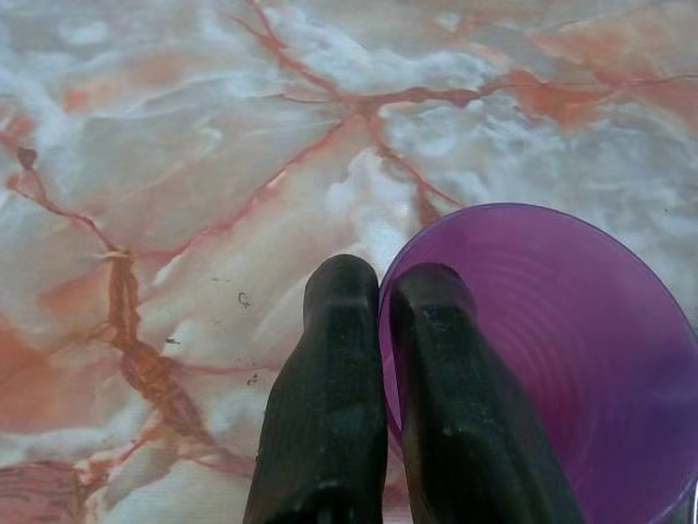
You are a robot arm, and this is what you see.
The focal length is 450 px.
Q: The purple cup located at <568, 359> — depth (millimeters)? Format: JSON
A: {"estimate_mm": 132}
Q: please estimate depth for the spot at pixel <38, 496>
Report lengths in millimeters. Format: JSON
A: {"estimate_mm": 144}
Q: Which one's further back, the spot at pixel <65, 460> or the spot at pixel <687, 224>? Format: JSON
A: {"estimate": "spot at pixel <687, 224>"}
Q: Hey, which is nearer the camera, the spot at pixel <28, 453> or the spot at pixel <350, 183>? Format: JSON
A: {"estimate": "spot at pixel <28, 453>"}
Q: what is distance of the spot at pixel <529, 106> to the camera
Report lengths in millimeters. Format: JSON
A: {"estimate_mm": 268}
Q: Need depth of the spot at pixel <113, 78> from the camera. Report lengths in millimeters. Format: JSON
A: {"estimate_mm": 249}
